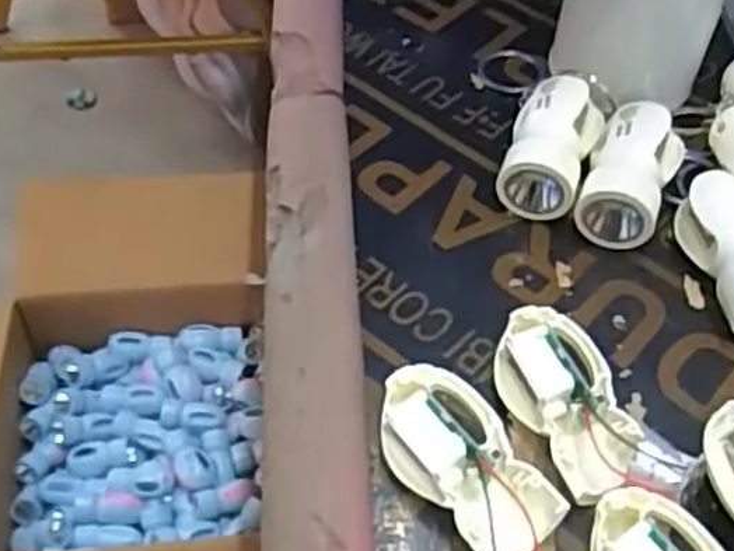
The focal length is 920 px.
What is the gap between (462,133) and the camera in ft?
1.28

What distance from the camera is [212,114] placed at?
142.3 centimetres

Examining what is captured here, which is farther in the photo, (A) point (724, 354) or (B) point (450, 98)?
(B) point (450, 98)

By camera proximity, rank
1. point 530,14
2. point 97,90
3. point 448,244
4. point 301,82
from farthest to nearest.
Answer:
point 97,90
point 530,14
point 301,82
point 448,244

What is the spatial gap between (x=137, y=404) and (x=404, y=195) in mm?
696

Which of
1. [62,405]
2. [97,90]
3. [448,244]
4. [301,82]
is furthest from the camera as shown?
[97,90]

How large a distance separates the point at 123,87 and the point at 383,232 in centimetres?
119.5

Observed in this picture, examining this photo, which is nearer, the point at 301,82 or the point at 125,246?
the point at 301,82

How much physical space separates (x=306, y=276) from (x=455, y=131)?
0.10 metres

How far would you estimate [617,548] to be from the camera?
0.843ft

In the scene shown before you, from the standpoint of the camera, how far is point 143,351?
1.04 meters

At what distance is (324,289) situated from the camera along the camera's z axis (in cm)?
32.8

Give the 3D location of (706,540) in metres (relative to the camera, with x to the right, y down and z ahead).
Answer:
(0.098, 0.076, 0.263)

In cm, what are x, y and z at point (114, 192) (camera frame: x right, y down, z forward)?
(-28.7, -9.4, 106.7)

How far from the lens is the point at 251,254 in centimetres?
103.4

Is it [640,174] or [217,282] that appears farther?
[217,282]

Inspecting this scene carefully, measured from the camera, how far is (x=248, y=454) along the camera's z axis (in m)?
0.97

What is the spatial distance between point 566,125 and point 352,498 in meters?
0.17

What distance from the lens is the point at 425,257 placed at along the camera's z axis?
34.9 centimetres

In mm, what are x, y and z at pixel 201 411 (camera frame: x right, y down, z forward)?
(-175, 144, 993)

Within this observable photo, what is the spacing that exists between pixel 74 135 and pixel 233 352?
0.60 meters

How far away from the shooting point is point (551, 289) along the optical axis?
13.46 inches

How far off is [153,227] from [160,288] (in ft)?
0.23
